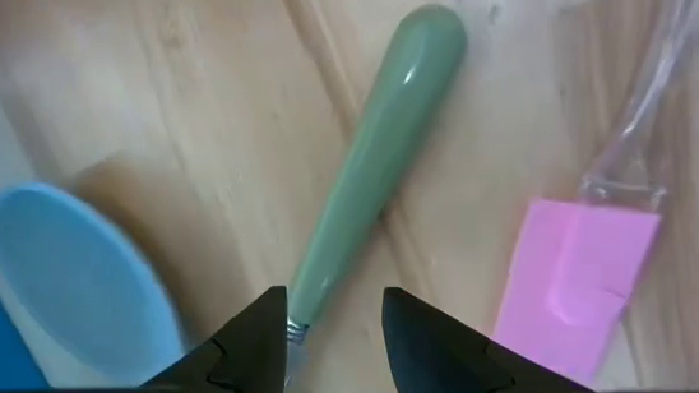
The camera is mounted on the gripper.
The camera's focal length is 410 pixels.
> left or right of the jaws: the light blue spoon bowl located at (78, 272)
left
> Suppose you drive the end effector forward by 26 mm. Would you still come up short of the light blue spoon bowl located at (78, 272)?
yes
